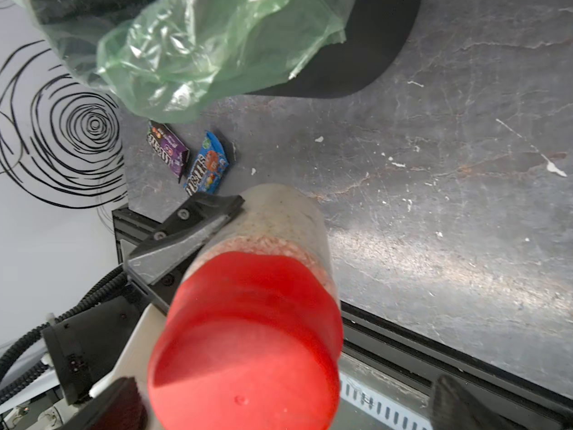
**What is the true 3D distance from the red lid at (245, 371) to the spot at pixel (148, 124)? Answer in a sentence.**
The distance from the red lid at (245, 371) to the spot at pixel (148, 124) is 22.6 inches.

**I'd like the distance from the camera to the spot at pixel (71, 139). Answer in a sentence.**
Along the camera's viewing axis, the spot at pixel (71, 139) is 24.8 inches out.

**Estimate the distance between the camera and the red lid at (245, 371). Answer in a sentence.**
Relative to the camera, the red lid at (245, 371) sits at a depth of 3.6 inches.

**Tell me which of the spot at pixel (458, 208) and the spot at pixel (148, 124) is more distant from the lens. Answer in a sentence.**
Between the spot at pixel (458, 208) and the spot at pixel (148, 124), the object deeper in the scene is the spot at pixel (148, 124).

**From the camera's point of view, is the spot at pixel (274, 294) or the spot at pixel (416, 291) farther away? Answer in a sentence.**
Comparing the spot at pixel (274, 294) and the spot at pixel (416, 291), the more distant object is the spot at pixel (416, 291).

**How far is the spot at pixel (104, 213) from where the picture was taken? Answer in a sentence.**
The estimated depth of the spot at pixel (104, 213) from the camera is 28.1 inches.

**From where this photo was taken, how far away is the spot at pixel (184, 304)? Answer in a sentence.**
The distance between the lens and the spot at pixel (184, 304) is 4.0 inches.

